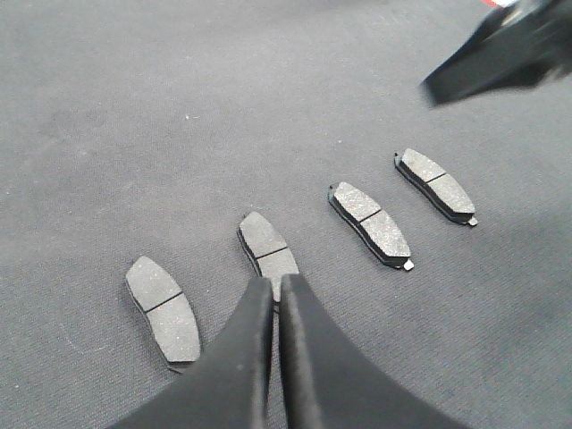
Prompt: Pixel (185, 192) — depth? A rough figure will do.
Response: Approximately 44 cm.

Prompt: Is pixel (442, 40) nearer to the point the photo was taken from than pixel (517, 399)? (Y/N)
Response: N.

Prompt: Report the depth value at pixel (310, 201). A rough figure will do.
Response: Approximately 45 cm.

